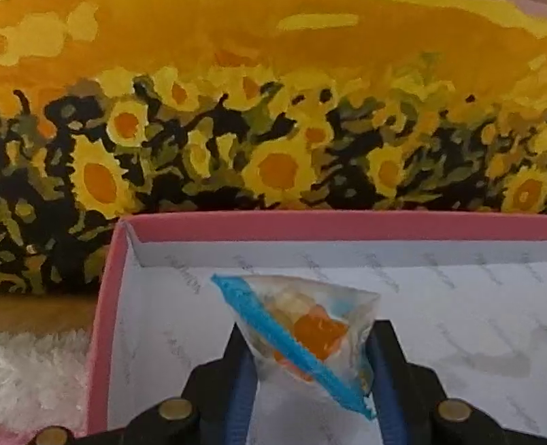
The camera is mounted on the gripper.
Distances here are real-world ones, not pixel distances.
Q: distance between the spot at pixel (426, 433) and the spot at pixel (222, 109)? ~4.0 in
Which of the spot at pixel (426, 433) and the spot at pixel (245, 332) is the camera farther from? The spot at pixel (245, 332)
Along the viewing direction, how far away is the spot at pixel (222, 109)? ~4.8 in
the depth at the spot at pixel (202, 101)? ~4.7 in
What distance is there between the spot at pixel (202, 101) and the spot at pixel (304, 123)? ~1.3 in
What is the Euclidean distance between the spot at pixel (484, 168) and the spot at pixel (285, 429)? ~4.8 in
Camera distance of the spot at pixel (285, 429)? ~5.1 in
